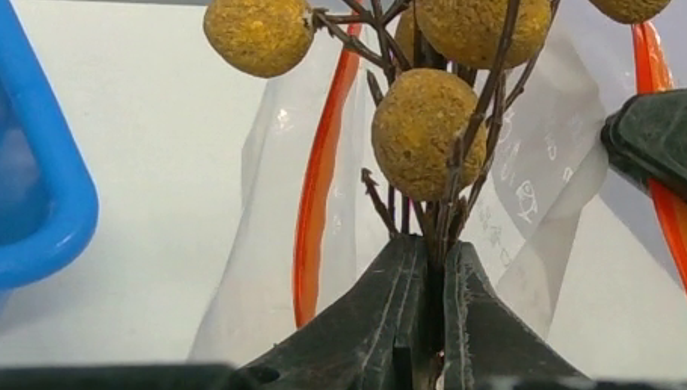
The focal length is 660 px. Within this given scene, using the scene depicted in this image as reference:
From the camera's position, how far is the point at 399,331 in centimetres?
9.1

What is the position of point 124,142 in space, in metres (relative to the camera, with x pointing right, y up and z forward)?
(-0.155, 0.038, 0.508)

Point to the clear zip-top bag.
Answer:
[535,164]

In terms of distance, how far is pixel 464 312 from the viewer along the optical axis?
0.096 meters

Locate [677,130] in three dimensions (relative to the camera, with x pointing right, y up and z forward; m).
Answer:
(0.076, 0.015, 0.139)

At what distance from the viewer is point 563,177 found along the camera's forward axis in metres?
0.167

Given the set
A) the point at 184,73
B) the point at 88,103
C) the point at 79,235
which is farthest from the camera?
the point at 184,73

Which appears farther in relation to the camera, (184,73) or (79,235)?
(184,73)

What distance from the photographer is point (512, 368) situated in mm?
75

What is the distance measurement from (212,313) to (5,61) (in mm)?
186

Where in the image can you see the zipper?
[323, 151]

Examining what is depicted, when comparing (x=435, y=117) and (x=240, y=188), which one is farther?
(x=240, y=188)

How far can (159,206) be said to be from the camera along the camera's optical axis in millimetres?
481

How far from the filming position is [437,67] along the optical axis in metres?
0.124

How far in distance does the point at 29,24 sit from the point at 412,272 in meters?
0.524

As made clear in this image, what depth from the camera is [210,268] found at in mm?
463

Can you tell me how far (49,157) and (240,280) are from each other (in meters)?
0.177

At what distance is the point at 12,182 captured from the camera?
0.340 metres

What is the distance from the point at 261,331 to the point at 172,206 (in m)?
0.113
